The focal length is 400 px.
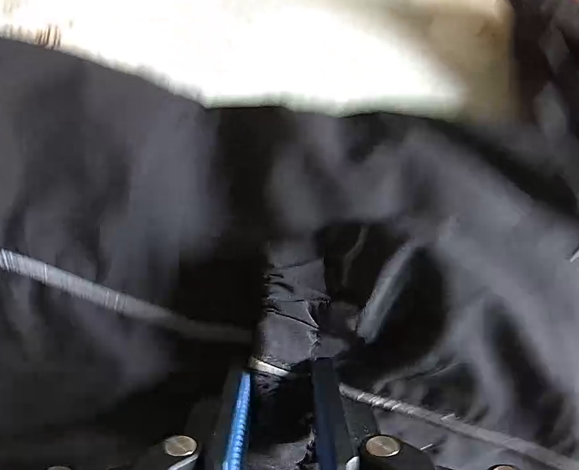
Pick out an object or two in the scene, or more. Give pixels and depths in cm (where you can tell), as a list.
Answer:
- jacket [32, 224]
- bed cover [228, 15]: 27.6 cm

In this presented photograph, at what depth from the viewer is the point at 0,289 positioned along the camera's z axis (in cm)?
12.1

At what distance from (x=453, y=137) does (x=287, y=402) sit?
5.93 inches

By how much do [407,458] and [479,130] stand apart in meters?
0.178

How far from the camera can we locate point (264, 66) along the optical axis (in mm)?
254

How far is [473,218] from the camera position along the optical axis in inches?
6.59

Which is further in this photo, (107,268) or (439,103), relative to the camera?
(439,103)

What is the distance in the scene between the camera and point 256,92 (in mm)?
243

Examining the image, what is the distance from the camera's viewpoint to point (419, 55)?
0.293m

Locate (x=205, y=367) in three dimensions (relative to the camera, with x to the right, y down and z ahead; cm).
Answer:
(-2.9, 4.6, 13.4)

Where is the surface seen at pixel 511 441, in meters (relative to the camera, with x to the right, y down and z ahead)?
(0.093, 0.083, 0.132)

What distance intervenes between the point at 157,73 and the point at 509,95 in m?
0.279

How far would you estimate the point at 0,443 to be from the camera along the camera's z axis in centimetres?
10.5

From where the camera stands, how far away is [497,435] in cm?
13.2

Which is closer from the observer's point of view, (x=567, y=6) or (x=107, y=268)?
(x=107, y=268)

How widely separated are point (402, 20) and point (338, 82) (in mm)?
124

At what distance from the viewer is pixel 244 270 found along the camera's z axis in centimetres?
14.9

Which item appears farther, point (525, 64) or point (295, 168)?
point (525, 64)
